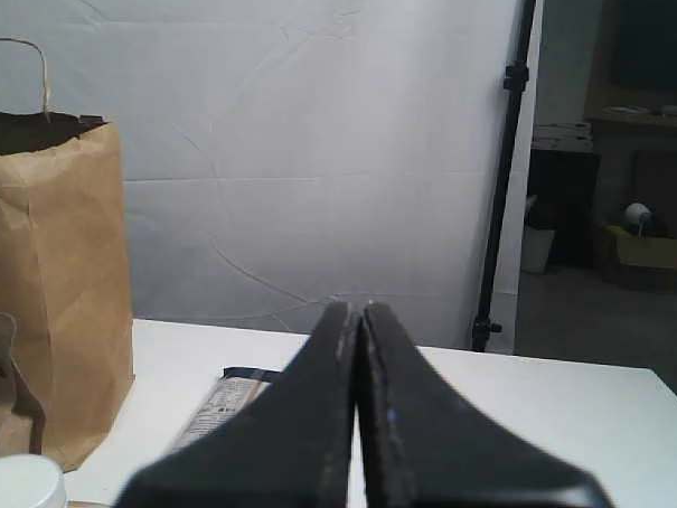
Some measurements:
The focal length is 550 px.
Prompt: How deep is the bag at pixel 60,285 relative to the fingertips, in the gripper's pointing direction, in cm? Return JSON.
Response: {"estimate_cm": 27.0}

Prompt: which way to nudge the arm for the bag at pixel 60,285, left or right
Return JSON.
Response: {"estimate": "left"}

